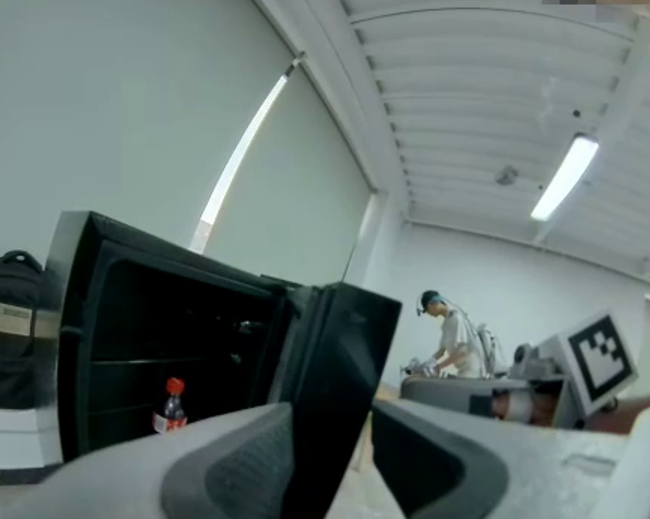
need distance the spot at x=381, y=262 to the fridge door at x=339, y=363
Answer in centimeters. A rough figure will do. About 315 cm, straight-line.
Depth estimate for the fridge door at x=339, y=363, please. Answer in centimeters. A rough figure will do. 9 cm from the camera.
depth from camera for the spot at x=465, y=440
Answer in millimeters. About 47 mm.
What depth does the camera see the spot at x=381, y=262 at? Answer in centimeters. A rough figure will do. Close to 314 cm.
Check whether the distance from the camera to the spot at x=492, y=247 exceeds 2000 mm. yes
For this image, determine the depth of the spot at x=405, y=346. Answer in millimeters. It's about 3166 mm away.
